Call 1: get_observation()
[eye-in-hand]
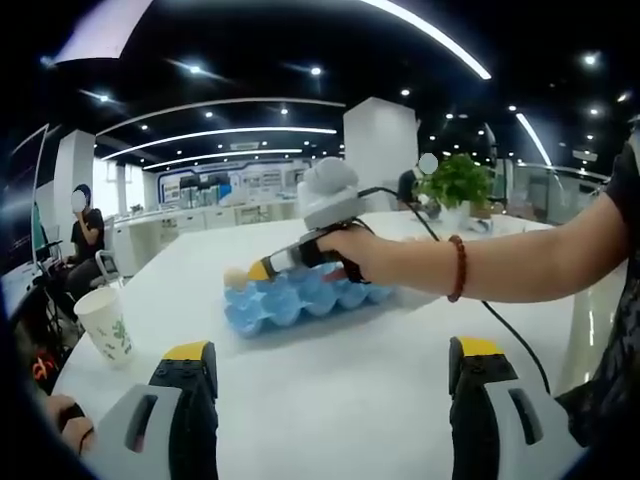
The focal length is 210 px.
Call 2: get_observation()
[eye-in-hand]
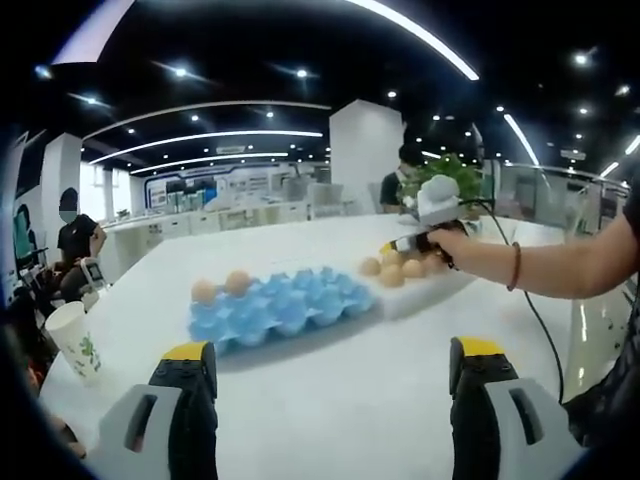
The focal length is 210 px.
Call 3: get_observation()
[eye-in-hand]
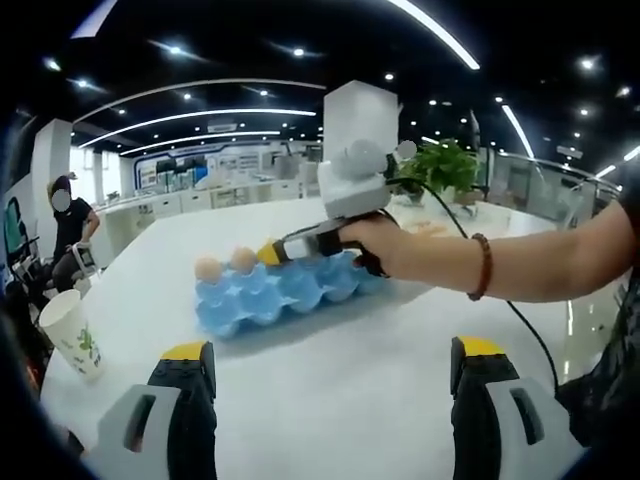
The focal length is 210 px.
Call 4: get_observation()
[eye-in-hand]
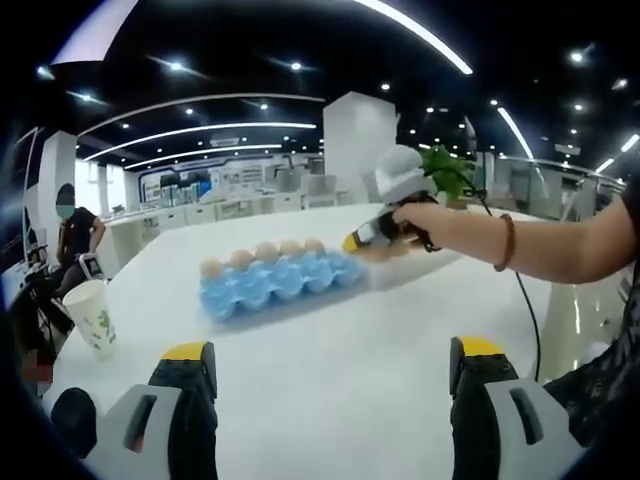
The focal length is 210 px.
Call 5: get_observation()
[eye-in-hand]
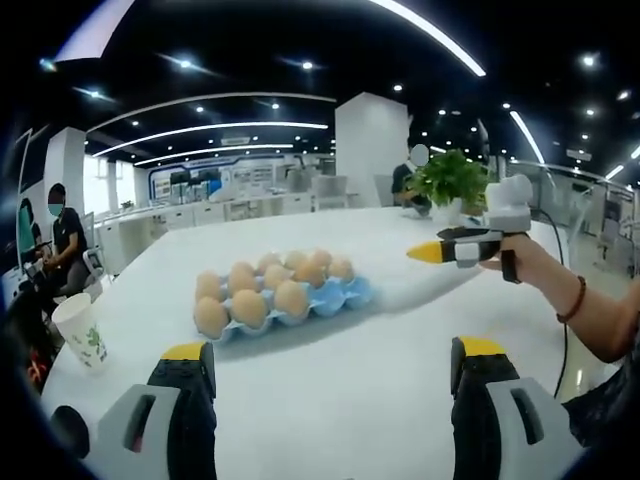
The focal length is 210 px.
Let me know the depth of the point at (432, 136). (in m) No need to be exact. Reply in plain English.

Roughly 4.2 m from the viewpoint.

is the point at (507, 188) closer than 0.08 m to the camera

no

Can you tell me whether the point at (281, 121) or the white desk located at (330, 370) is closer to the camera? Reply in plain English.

the white desk located at (330, 370)

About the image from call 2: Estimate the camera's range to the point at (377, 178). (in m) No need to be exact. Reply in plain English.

The depth is 3.4 m.

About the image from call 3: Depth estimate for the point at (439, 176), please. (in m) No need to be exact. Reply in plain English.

The depth is 0.8 m.

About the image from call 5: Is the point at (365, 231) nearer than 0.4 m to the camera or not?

no

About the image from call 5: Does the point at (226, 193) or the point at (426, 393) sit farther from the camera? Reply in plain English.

That would be the point at (226, 193).

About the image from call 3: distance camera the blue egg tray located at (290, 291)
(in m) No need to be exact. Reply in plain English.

It's 0.2 m away.

